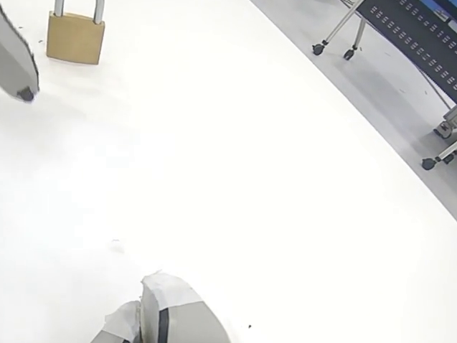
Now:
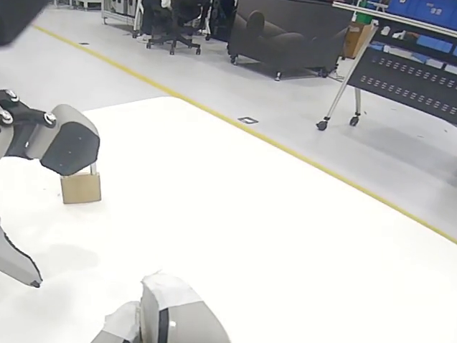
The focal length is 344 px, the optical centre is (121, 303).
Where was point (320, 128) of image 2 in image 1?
[315, 51]
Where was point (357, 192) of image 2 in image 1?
[383, 131]
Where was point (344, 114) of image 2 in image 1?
[341, 43]
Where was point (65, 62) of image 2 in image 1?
out of view
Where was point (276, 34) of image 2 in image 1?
out of view
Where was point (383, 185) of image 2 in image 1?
hidden
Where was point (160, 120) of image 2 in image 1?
out of view
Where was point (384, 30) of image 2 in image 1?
out of view
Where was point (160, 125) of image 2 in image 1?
out of view
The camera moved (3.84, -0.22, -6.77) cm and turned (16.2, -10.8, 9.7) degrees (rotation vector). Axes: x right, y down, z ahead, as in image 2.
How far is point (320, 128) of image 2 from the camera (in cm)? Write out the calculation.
In image 1: (315, 51)
Lens distortion: too large to triangulate
Estimated depth ≈ 259.6 cm
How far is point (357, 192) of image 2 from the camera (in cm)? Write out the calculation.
In image 1: (383, 131)
Lens distortion: too large to triangulate
Estimated depth ≈ 44.4 cm
